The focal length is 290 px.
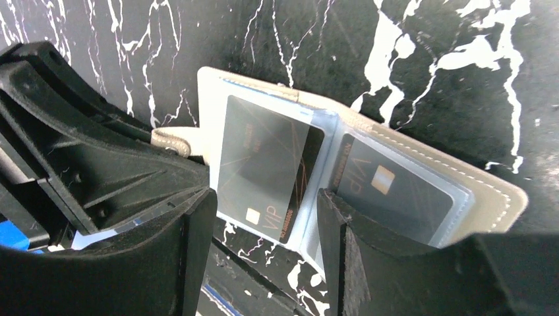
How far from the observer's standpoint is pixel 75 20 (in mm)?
253

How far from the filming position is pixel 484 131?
109 millimetres

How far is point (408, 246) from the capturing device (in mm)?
70

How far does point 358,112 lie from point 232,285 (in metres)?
0.206

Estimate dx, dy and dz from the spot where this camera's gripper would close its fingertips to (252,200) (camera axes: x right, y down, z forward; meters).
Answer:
(-0.009, 0.007, 0.026)

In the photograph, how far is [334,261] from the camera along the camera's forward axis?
10.6 centimetres

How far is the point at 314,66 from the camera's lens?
0.140m

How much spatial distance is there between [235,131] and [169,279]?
0.091 meters

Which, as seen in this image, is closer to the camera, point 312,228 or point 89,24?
point 312,228

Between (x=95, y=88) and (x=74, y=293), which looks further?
(x=95, y=88)

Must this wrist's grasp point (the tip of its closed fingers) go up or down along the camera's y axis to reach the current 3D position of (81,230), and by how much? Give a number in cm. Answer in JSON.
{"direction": "down", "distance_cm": 2.4}

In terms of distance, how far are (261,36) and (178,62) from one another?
74 millimetres

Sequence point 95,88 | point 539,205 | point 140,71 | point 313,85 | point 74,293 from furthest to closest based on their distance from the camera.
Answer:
point 95,88 → point 140,71 → point 313,85 → point 539,205 → point 74,293

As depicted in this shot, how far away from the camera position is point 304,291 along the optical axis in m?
0.204

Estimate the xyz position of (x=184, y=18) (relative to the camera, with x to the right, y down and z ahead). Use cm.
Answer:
(-6.0, -8.9, 17.7)

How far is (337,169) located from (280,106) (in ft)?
0.134

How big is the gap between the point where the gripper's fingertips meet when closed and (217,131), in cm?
4.9

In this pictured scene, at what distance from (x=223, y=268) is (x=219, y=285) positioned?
0.027 meters

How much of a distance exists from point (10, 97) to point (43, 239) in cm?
7.7

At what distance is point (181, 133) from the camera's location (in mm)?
183

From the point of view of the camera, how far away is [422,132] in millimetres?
122

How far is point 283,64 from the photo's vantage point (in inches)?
5.86

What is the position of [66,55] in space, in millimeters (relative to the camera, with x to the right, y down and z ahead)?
(-217, -107, 287)

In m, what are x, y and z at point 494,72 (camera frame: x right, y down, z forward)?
(0.077, -0.032, 0.101)

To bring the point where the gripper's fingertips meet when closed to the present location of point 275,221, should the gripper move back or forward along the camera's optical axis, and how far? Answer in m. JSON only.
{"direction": "forward", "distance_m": 0.024}

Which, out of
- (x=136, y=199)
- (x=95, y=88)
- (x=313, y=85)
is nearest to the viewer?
(x=313, y=85)
